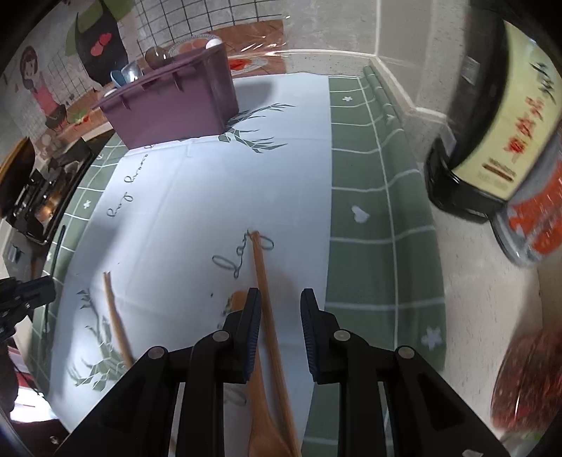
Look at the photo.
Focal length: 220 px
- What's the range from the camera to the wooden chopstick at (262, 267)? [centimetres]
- The wooden chopstick at (262, 267) sits about 15.1 cm away.
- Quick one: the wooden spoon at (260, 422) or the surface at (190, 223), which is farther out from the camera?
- The surface at (190, 223) is deeper.
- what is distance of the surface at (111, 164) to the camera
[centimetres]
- It's about 24.9 cm away.
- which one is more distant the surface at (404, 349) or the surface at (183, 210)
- The surface at (183, 210) is farther.
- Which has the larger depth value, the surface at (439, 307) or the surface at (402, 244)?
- The surface at (402, 244).
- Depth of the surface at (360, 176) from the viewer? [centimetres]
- 17.5 cm.
